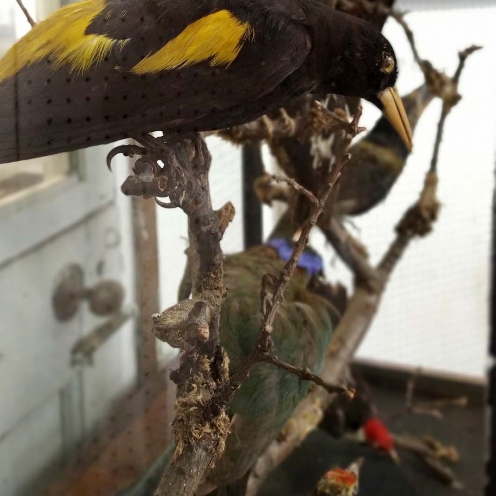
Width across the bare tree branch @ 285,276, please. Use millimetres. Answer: 76 millimetres.
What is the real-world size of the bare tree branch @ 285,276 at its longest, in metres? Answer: 0.185 metres.
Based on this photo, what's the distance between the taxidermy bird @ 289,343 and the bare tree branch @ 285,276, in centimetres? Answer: 12.8 centimetres.
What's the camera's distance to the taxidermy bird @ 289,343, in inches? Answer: 25.7 inches.
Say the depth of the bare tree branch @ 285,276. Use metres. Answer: 0.540 metres.
